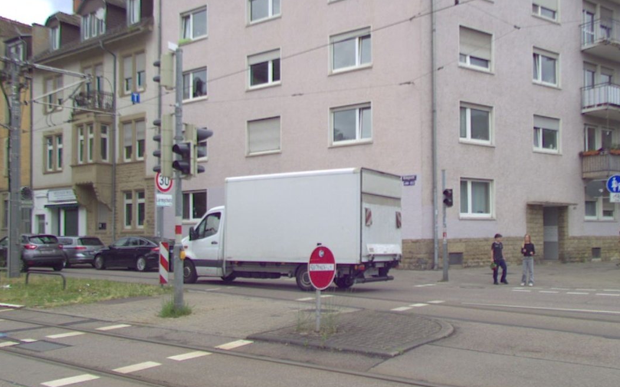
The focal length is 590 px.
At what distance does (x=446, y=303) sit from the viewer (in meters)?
12.7

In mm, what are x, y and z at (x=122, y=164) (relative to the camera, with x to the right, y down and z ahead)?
(-10112, -1518, 32336)

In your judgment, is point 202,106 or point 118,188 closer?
point 202,106

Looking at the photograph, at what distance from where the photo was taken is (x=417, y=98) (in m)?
21.6

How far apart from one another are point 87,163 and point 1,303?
21.0 metres

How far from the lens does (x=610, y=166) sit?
2583 cm

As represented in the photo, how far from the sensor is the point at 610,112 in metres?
26.2

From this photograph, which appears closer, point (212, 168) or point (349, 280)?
point (349, 280)

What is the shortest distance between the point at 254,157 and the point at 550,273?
43.2 ft

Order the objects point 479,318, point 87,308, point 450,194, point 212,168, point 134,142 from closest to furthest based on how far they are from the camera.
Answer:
point 479,318 < point 87,308 < point 450,194 < point 212,168 < point 134,142

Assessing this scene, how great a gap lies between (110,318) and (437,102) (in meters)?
15.1

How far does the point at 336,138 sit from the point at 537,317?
51.0 feet

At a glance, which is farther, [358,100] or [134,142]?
[134,142]

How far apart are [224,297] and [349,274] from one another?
3.14m

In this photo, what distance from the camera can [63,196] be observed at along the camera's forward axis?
3520 cm

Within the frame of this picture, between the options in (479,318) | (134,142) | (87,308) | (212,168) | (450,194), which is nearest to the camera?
(479,318)

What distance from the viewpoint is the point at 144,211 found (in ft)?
101

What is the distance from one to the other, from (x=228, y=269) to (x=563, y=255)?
16693 mm

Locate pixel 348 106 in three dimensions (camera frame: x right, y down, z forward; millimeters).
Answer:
(1553, -3334, 23292)

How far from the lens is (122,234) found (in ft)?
105

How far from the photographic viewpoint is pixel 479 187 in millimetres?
23697

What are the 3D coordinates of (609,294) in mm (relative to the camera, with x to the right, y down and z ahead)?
(7567, 2478, 14548)

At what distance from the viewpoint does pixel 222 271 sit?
53.6 feet
